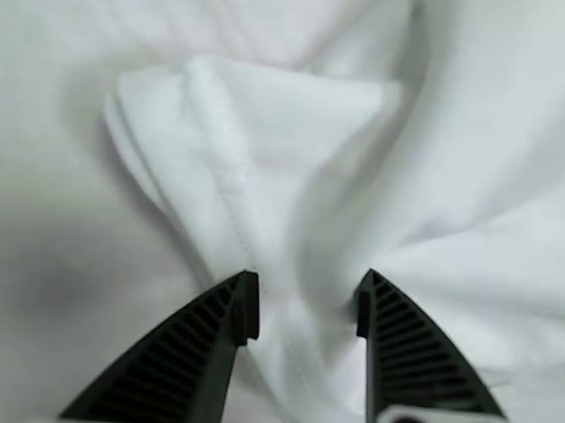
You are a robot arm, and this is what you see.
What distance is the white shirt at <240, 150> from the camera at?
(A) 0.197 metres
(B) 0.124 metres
B
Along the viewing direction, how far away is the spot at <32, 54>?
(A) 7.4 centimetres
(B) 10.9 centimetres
B
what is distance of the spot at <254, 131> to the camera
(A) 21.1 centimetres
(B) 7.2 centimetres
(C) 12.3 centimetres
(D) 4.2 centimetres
C
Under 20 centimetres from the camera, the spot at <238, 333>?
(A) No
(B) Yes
B
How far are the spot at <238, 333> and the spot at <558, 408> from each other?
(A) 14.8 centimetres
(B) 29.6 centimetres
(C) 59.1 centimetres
A
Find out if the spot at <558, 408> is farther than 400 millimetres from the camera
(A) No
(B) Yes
A
